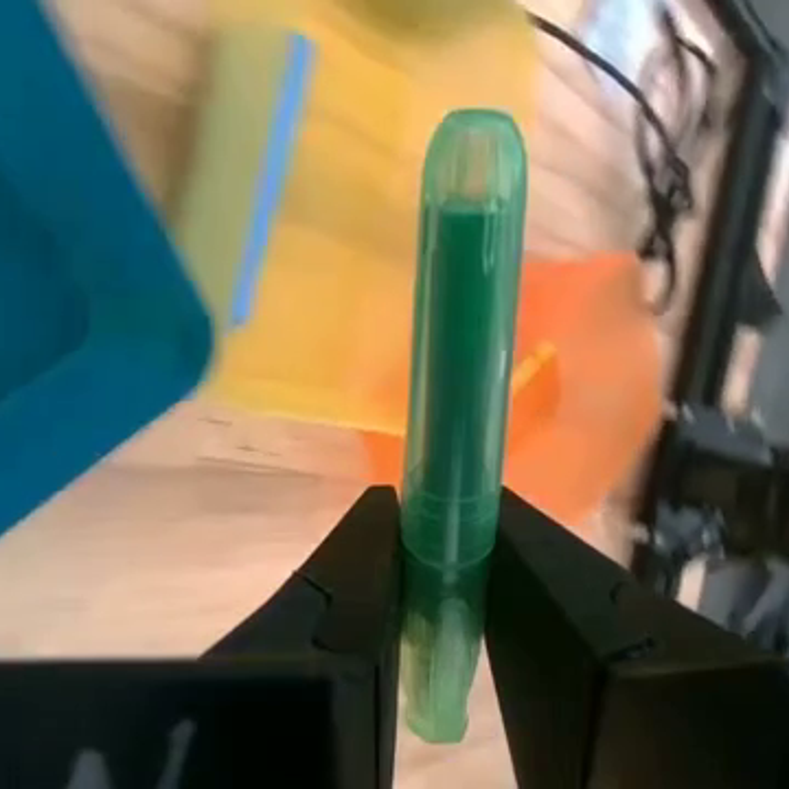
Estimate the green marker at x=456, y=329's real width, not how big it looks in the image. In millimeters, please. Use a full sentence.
The estimated width of the green marker at x=456, y=329 is 11mm.
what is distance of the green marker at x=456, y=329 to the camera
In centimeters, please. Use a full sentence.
The green marker at x=456, y=329 lies at roughly 7.6cm from the camera.
